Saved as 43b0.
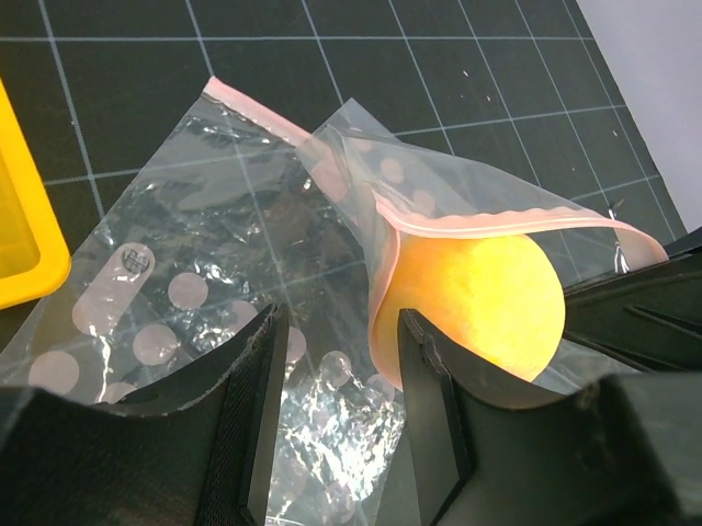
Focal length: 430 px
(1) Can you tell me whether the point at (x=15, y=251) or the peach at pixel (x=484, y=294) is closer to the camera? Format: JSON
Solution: {"value": "peach at pixel (x=484, y=294)"}
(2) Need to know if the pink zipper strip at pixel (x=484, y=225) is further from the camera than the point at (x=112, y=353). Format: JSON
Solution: {"value": false}
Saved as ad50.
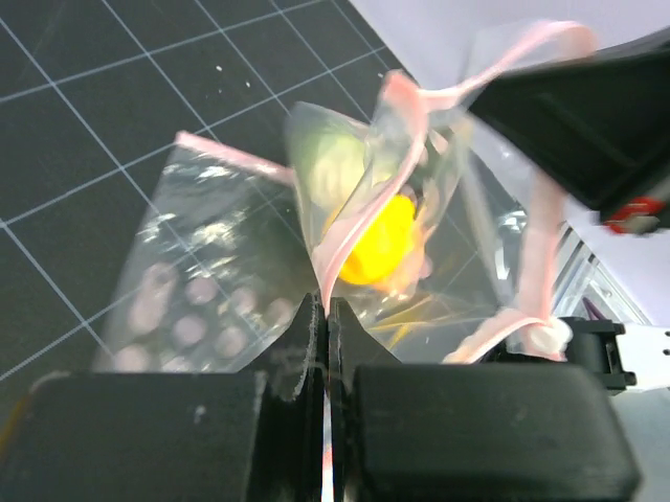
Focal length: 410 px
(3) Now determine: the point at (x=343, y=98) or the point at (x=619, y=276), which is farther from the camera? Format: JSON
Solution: {"value": "point at (x=619, y=276)"}
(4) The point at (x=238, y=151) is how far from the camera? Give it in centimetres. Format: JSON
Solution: {"value_cm": 46.4}
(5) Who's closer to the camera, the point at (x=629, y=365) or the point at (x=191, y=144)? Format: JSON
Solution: {"value": "point at (x=629, y=365)"}
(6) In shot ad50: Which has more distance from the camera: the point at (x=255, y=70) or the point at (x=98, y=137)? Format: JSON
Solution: {"value": "point at (x=255, y=70)"}
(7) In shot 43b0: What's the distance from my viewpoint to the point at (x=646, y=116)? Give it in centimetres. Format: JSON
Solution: {"value_cm": 60.7}
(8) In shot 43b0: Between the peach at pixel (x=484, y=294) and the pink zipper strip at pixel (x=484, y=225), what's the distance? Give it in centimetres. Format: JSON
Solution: {"value_cm": 2.5}
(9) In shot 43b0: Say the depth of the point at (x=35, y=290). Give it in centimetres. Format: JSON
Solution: {"value_cm": 20.9}
